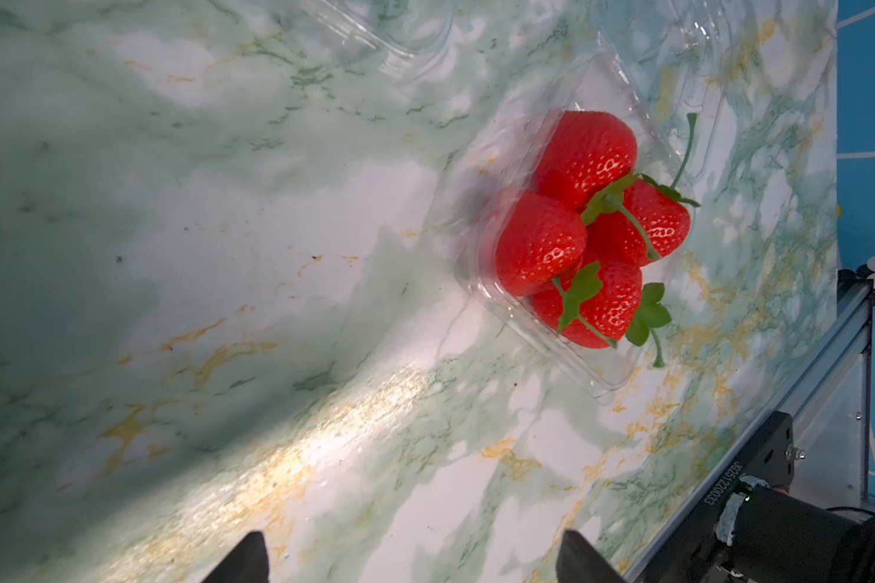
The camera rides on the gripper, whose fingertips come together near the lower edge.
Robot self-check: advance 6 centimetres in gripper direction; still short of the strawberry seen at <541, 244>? Yes
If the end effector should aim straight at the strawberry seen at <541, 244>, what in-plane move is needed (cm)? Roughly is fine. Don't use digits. Right by five centimetres, up by five centimetres
